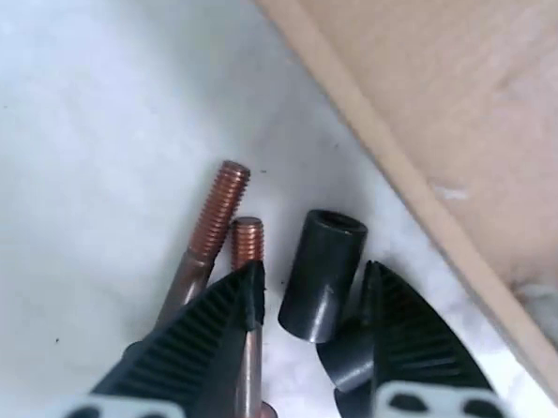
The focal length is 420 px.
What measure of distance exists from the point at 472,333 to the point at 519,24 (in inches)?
3.53

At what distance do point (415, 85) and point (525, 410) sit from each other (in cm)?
11.3

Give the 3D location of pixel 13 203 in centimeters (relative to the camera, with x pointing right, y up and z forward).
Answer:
(-7.6, 0.1, 12.5)

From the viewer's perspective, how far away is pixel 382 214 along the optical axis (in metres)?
0.122

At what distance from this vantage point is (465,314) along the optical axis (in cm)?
13.0

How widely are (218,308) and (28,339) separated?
7.3 centimetres

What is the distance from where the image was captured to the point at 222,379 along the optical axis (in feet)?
0.325

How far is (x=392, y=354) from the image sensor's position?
0.088m

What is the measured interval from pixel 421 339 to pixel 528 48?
79mm

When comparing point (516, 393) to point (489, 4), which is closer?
point (489, 4)

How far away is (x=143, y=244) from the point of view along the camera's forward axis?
0.127 metres

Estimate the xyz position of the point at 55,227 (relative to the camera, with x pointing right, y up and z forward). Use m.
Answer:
(-0.065, -0.005, 0.126)

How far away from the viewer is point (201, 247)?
122 mm

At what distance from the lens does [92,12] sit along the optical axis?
11.0cm

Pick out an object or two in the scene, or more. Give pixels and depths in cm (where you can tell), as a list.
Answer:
- black sleeve [324, 261]: 11.5 cm
- cardboard box [425, 169]

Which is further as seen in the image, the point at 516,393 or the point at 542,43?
the point at 516,393

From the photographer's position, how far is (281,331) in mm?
134
